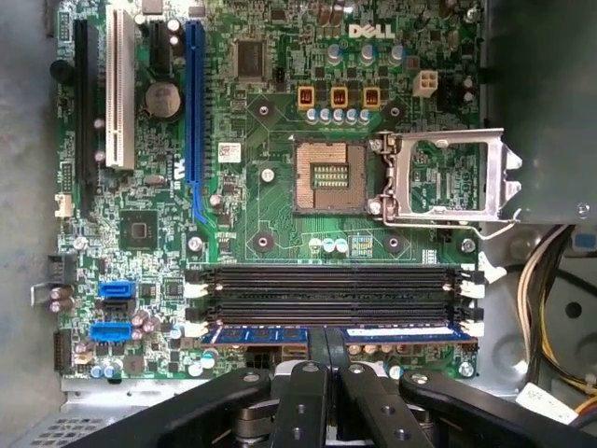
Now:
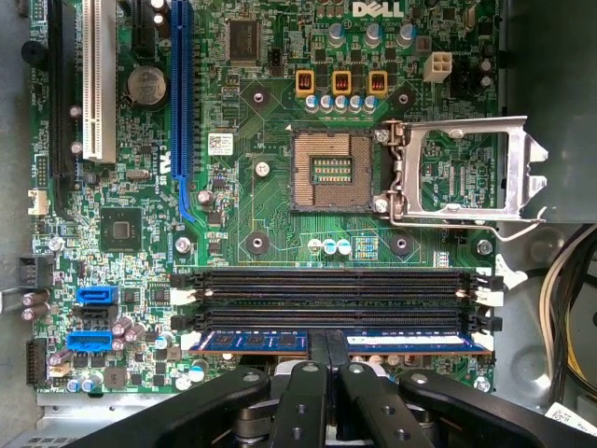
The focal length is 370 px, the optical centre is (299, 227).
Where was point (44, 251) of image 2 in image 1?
[69, 250]
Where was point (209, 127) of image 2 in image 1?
[219, 137]
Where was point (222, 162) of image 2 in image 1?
[231, 169]
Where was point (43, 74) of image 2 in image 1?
[68, 89]
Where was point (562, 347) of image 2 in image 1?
[536, 335]
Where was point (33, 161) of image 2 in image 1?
[58, 167]
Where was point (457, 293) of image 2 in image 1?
[444, 287]
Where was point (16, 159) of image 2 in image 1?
[44, 166]
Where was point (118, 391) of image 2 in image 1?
[135, 377]
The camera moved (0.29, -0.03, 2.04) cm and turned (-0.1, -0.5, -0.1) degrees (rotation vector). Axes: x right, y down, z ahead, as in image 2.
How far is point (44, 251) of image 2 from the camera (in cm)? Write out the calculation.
Same point in image 1: (69, 250)
Lens distortion: small
With the camera's turn undone = (69, 250) rotated by (0.1, 0.5, 0.1) degrees = (73, 249)
Parallax in x = 73 - 44 = 29 px
Pixels from centre = 73 - 299 = -226 px
Depth = (focal length * move right - pixels from centre * move ahead) / parallax = (370 * 0.29 - (-226) * 2.04) / 29 = (107.3 - (-461.04)) / 29 = 568.34 / 29 = 19.6 cm
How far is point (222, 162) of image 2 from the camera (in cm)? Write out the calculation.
Same point in image 1: (231, 169)
Lens distortion: small
With the camera's turn undone = (231, 169) rotated by (0.1, 0.5, 0.1) degrees = (234, 168)
Parallax in x = 234 - 222 = 12 px
Pixels from centre = 234 - 299 = -65 px
Depth = (focal length * move right - pixels from centre * move ahead) / parallax = (370 * 0.29 - (-65) * 2.04) / 12 = (107.3 - (-132.6)) / 12 = 239.9 / 12 = 20.0 cm
